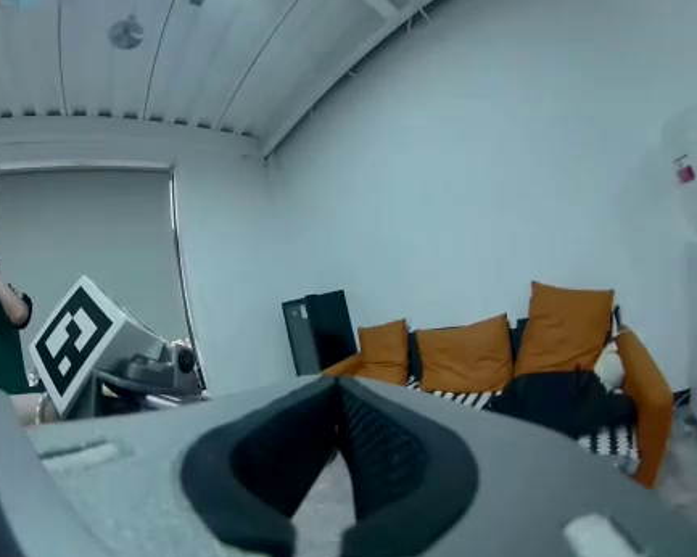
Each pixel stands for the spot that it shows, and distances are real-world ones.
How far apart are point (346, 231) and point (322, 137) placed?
0.960 meters

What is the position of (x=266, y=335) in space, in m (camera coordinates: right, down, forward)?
(-0.805, 0.574, 2.313)

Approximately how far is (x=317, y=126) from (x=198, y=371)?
2.536m

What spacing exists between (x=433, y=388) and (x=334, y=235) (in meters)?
1.419

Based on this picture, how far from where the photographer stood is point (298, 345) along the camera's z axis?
1.967 metres

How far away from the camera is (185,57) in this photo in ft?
3.822

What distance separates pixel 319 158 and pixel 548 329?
2.165m

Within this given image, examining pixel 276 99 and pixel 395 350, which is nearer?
pixel 395 350

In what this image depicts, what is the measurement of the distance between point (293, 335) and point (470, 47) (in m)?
2.487

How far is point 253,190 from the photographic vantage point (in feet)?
8.045

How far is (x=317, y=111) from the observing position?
2.057 metres

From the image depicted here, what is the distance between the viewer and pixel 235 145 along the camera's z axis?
7.553 ft

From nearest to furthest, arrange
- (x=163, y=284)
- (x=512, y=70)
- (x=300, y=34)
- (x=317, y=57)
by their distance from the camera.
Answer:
(x=512, y=70) < (x=300, y=34) < (x=317, y=57) < (x=163, y=284)

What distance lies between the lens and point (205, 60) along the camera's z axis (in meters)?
1.267

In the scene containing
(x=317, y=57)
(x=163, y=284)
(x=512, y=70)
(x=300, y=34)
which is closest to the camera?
(x=512, y=70)

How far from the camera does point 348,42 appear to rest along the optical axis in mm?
1423

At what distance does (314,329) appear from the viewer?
1.827 m

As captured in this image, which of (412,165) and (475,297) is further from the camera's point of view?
(412,165)

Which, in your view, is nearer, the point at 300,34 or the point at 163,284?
the point at 300,34

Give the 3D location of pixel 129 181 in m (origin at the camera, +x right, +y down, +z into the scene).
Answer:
(-2.084, -0.890, 1.705)

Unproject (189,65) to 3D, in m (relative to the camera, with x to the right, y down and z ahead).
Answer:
(-1.227, -1.629, 1.248)

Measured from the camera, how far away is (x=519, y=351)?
1.091m

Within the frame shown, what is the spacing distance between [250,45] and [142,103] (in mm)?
1102
